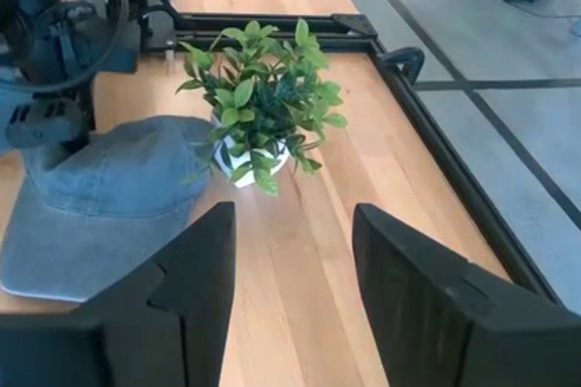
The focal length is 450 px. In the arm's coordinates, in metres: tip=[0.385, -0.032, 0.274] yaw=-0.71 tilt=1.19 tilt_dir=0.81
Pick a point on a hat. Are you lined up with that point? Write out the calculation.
Hat: pixel (107, 199)
Spot straight below the gripper: below the picture
Error right in the picture ≈ -0.117 m
Error up in the picture ≈ 0.212 m
Picture right, in the arm's axes = (cos(yaw), sin(yaw)) = (cos(-0.71), sin(-0.71)) = (0.758, -0.652)
Picture up, in the arm's axes = (-sin(yaw), cos(yaw)) = (0.652, 0.758)
Move = error right * picture right + error up * picture up = -0.117 * (0.758, -0.652) + 0.212 * (0.652, 0.758) = (0.050, 0.237) m
New position = tip + move = (0.385, -0.032) + (0.050, 0.237) = (0.435, 0.205) m
Length of the move = sqrt(0.050^2 + 0.237^2) = 0.242 m
Lined up (within 0.02 m)? 0.242 >= 0.02, so no
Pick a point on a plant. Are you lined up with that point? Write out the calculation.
Plant: pixel (271, 97)
Spot straight below the gripper: below the picture
Error right in the picture ≈ 0.023 m
Error up in the picture ≈ 0.274 m
Picture right, in the arm's axes = (cos(yaw), sin(yaw)) = (cos(-0.71), sin(-0.71)) = (0.758, -0.652)
Picture up, in the arm's axes = (-sin(yaw), cos(yaw)) = (0.652, 0.758)
Move = error right * picture right + error up * picture up = 0.023 * (0.758, -0.652) + 0.274 * (0.652, 0.758) = (0.196, 0.193) m
New position = tip + move = (0.385, -0.032) + (0.196, 0.193) = (0.581, 0.161) m
Length of the move = sqrt(0.196^2 + 0.193^2) = 0.275 m
Lined up (within 0.02 m)? 0.275 >= 0.02, so no
